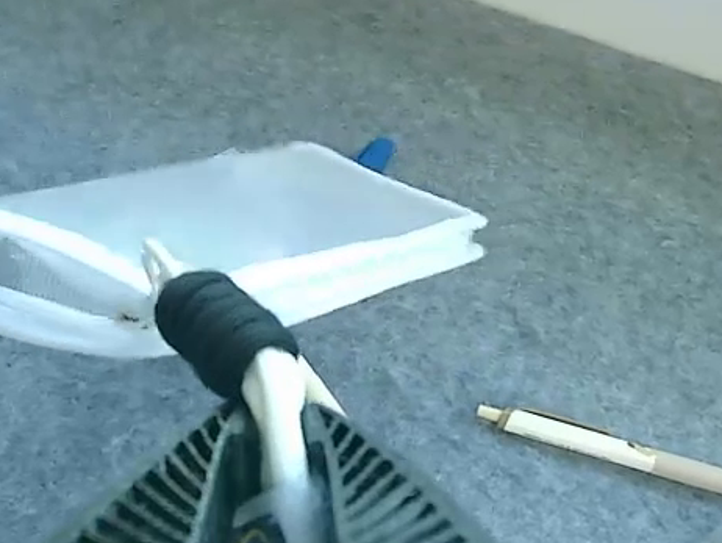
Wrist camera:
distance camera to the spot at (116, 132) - 41 centimeters
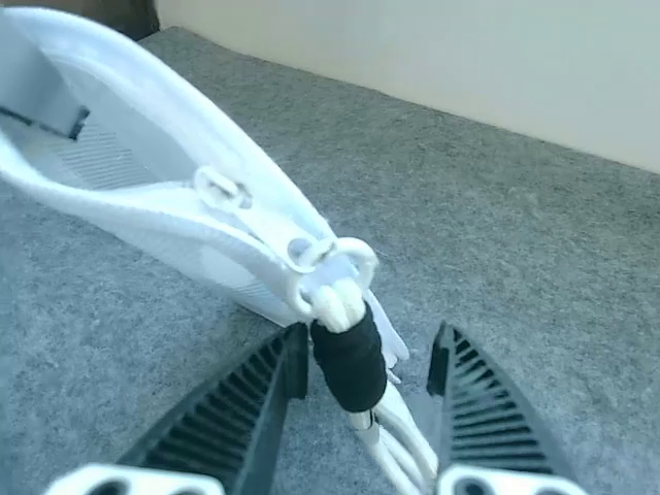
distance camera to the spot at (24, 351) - 28 centimeters
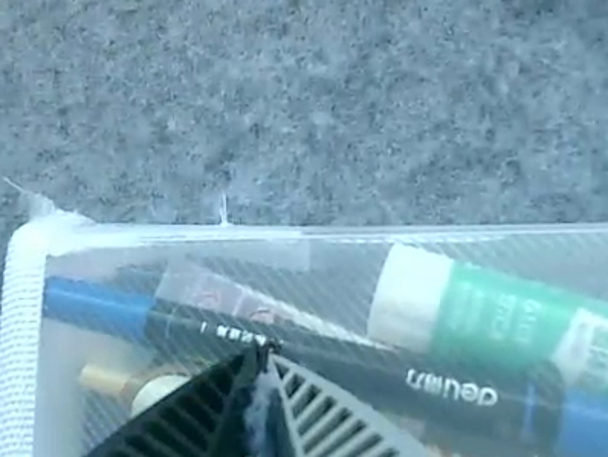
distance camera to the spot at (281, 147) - 15 centimeters
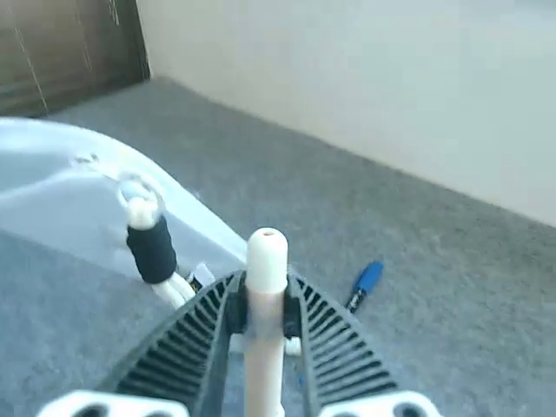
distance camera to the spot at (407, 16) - 43 centimeters
